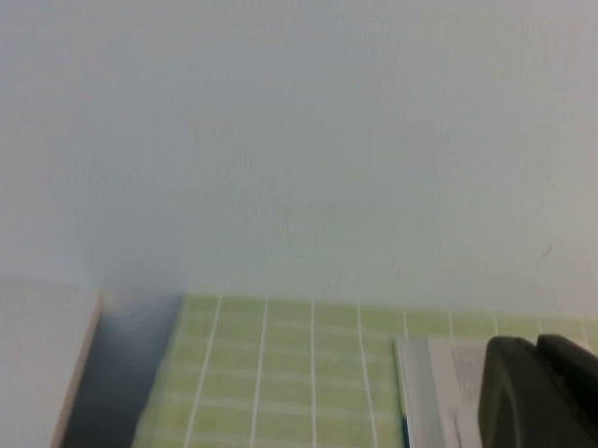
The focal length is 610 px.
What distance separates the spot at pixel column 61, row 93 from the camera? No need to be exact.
approx. 548 mm
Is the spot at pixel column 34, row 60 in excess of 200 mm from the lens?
yes
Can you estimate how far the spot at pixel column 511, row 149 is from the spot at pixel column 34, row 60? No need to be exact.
approx. 440 mm
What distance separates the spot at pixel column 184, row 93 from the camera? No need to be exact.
approx. 551 mm
